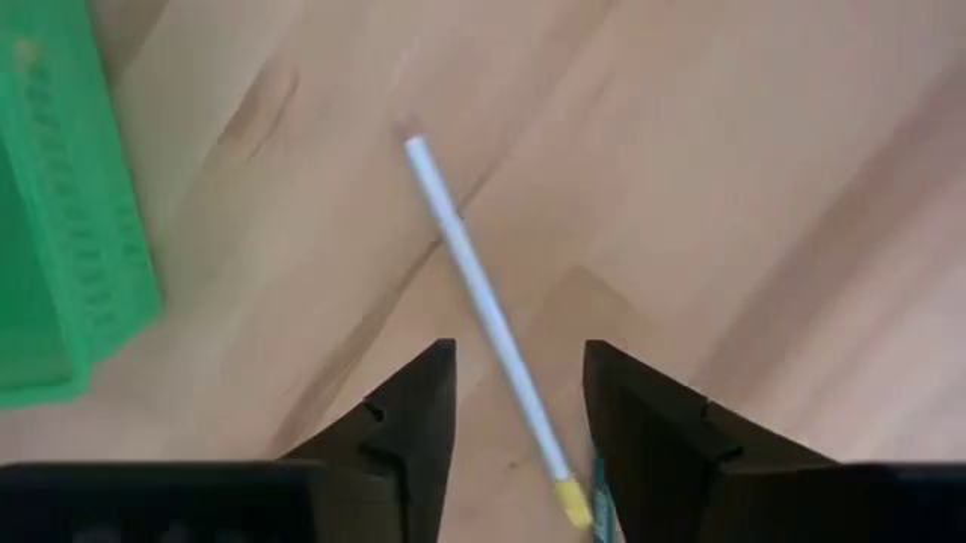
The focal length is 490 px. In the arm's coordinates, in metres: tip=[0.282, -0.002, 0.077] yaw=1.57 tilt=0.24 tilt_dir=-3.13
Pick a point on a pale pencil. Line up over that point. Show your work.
Pale pencil: at (483, 317)
Going straight down, the gripper lands at: (505, 296)
Offset right in the image: about -0.008 m
Offset up in the image: about -0.008 m
Image right, in the arm's axes = (cos(yaw), sin(yaw)) = (cos(1.57), sin(1.57)) = (0.001, 1.000)
Image up, in the arm's axes = (-sin(yaw), cos(yaw)) = (-1.000, 0.001)
Move = offset right * image right + offset up * image up = -0.008 * (0.001, 1.000) + (-0.008) * (-1.000, 0.001) = (0.008, -0.008) m
Target = tip + move = (0.282, -0.002) + (0.008, -0.008) = (0.290, -0.010) m
Length of the move = sqrt(0.008^2 + (-0.008)^2) = 0.011 m
Lined up already (within 0.02 m)? 0.011 < 0.02, so yes
